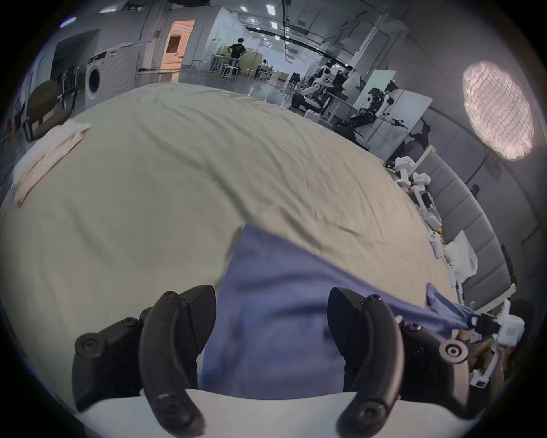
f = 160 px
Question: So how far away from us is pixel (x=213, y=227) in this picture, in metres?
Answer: 0.183 metres

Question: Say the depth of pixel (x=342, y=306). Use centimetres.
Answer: 8.2 centimetres

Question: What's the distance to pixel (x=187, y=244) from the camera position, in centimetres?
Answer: 15.9 centimetres

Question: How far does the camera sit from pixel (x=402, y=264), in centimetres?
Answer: 28.9 centimetres

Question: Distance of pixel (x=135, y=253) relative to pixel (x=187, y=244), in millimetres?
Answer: 62 millimetres

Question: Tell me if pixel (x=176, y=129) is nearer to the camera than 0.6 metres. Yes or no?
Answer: yes

